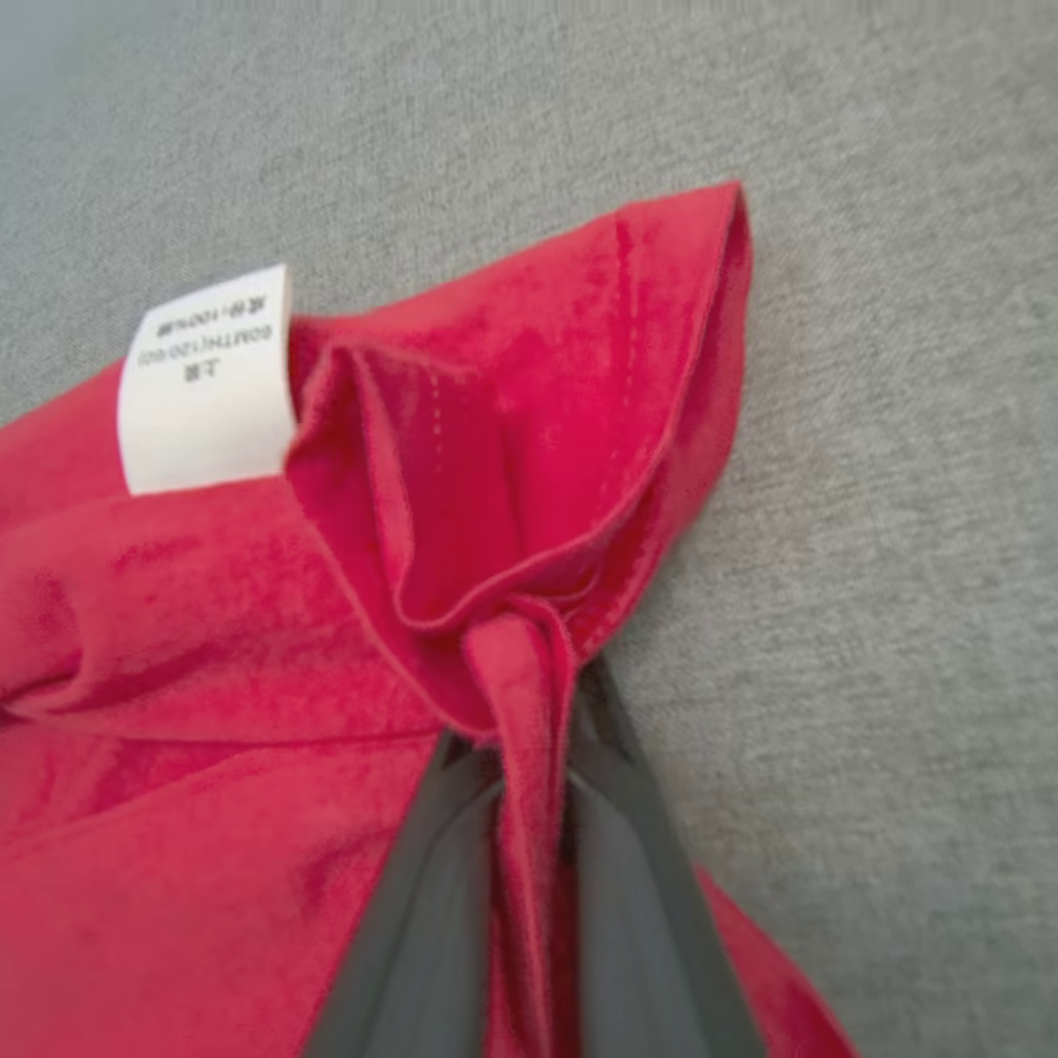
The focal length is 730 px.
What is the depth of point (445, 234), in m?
0.127
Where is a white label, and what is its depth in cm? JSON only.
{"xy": [203, 382], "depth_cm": 9.9}
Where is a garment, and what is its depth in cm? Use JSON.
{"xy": [27, 619], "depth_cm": 11.2}
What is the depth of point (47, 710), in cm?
12.0
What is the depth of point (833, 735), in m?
0.083
